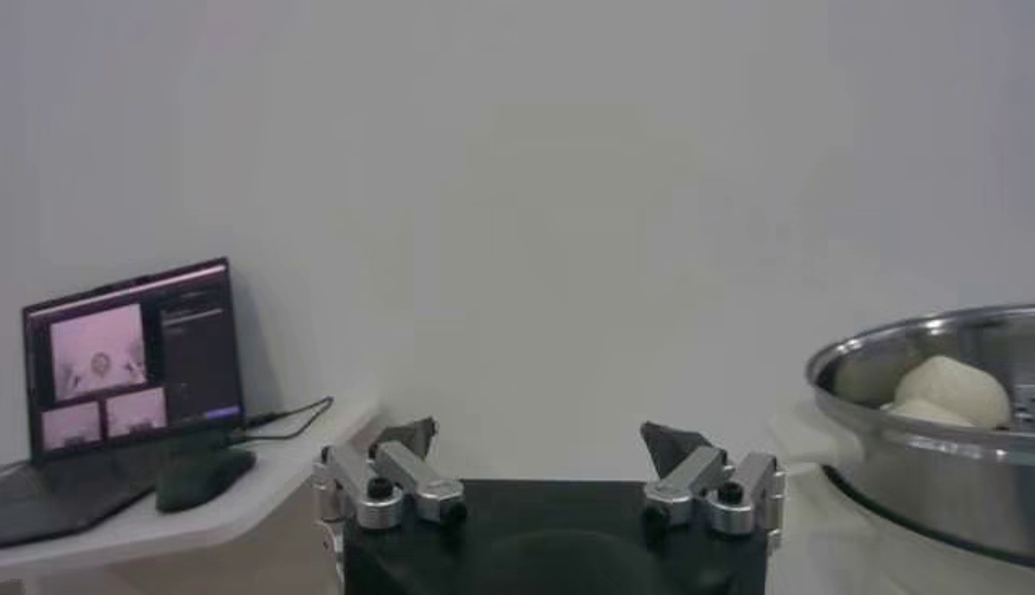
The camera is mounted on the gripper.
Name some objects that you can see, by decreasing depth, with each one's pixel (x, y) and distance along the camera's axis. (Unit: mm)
black laptop: [122, 375], 784 mm
black computer mouse: [188, 482], 509 mm
white steamed bun: [967, 392], 421 mm
metal steamer pot: [974, 490], 292 mm

